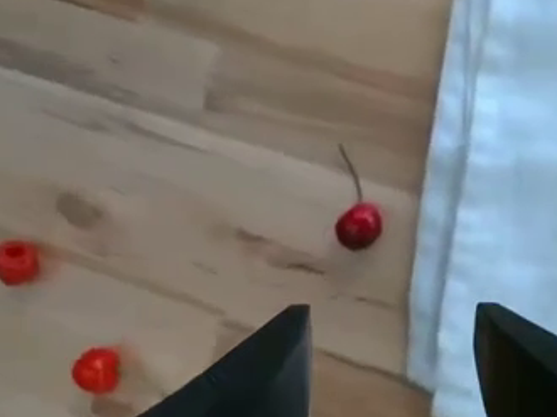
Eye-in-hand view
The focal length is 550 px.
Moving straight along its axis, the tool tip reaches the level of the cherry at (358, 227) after 15.0 centimetres.
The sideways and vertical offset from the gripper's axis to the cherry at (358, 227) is 0.6 centimetres left and 3.3 centimetres down.
